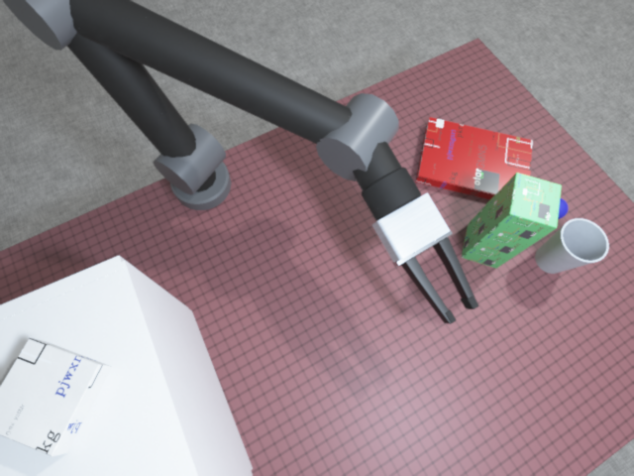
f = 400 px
Who's farther from the camera here, the box located at (512,220) or the book located at (471,159)?
(A) the book
(B) the box
(A) the book
Who's farther from the camera here, point (292,136) or the cup located at (578,242)?
(A) the cup located at (578,242)
(B) point (292,136)
(B) point (292,136)
Who's farther from the camera here, point (10,240) or point (565,210)?
(A) point (565,210)
(B) point (10,240)
(B) point (10,240)
Who's farther from the camera here, point (149,173) or point (184,394)?
(A) point (149,173)
(B) point (184,394)
(A) point (149,173)
how far apart the cup located at (578,242) and the box located at (512,220)
(A) 46.3 cm
(B) 5.1 cm
(C) 22.2 cm
(D) 10.6 cm
(C) 22.2 cm
camera to point (489,252) distance pls
(A) 189.8 cm
(B) 114.5 cm
(C) 41.6 cm
(D) 69.0 cm
(D) 69.0 cm
Distance from camera to point (215,380): does it exceed 100 cm?
(A) Yes
(B) No
(B) No
